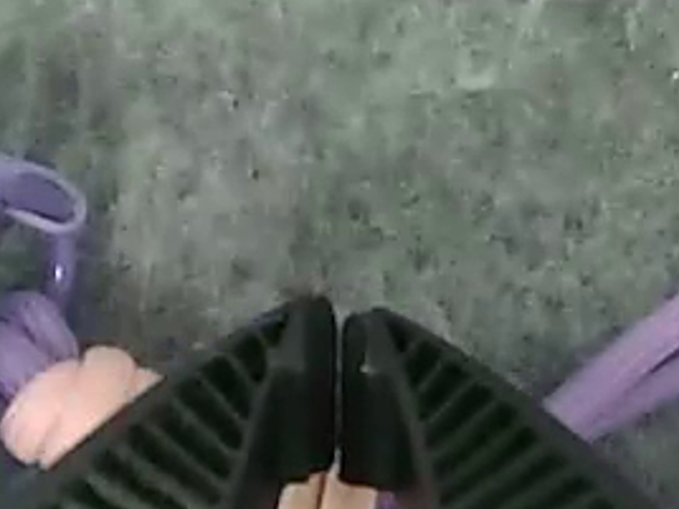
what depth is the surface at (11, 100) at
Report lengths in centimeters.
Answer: 13.5 cm.
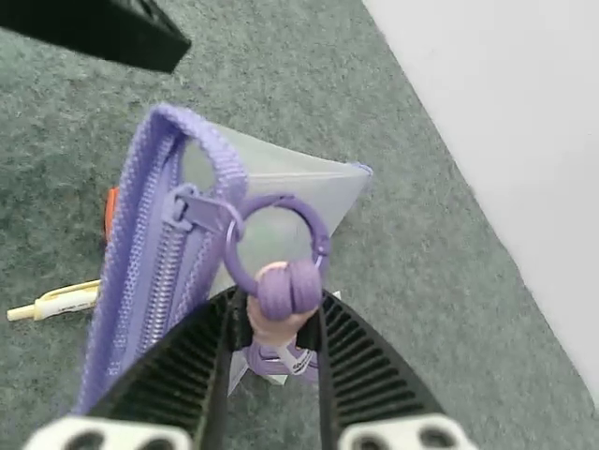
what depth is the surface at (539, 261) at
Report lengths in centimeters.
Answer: 47.8 cm.
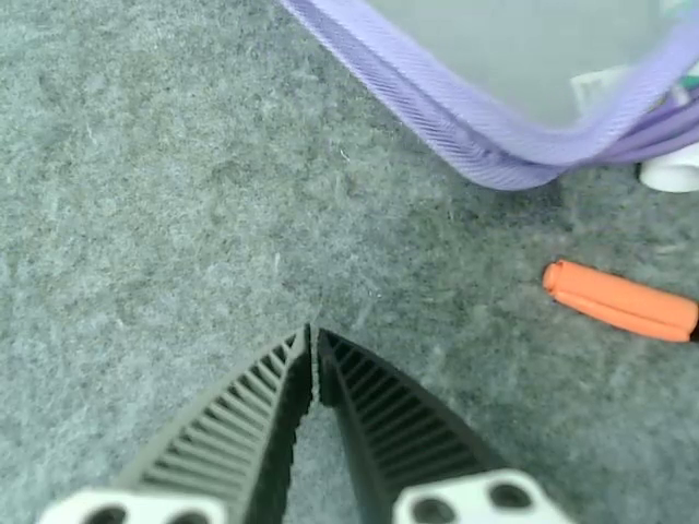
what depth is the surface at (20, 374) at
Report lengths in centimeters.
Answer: 15.3 cm.
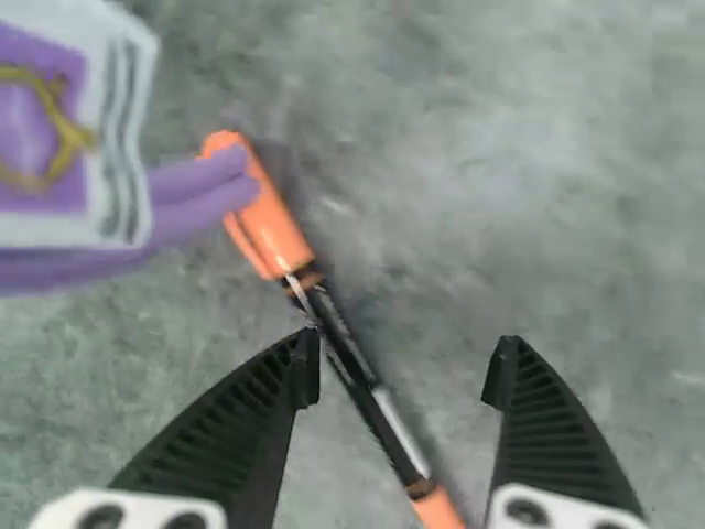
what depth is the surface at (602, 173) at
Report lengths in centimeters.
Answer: 13.2 cm.
